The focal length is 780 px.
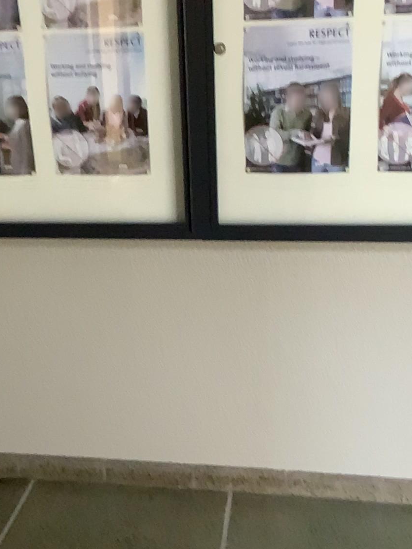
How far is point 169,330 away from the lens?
251 cm

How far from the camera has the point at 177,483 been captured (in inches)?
104

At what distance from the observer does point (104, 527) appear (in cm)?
246

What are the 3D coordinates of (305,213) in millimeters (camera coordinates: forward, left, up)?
(2319, -294, 182)

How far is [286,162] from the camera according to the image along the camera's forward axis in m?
2.27

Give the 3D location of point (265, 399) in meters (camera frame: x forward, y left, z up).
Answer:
(2.55, -0.19, -0.40)

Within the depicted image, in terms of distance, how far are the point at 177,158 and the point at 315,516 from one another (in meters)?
1.19

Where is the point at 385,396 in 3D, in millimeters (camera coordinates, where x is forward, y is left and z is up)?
(2488, -559, -377)

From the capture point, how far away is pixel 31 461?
2.72 metres

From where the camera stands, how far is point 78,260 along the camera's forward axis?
2.46 metres

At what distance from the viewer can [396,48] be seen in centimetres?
212

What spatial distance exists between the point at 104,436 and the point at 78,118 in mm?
1085

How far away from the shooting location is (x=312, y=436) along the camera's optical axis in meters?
2.57

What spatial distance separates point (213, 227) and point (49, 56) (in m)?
0.71

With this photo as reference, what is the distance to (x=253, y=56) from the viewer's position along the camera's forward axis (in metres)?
2.17
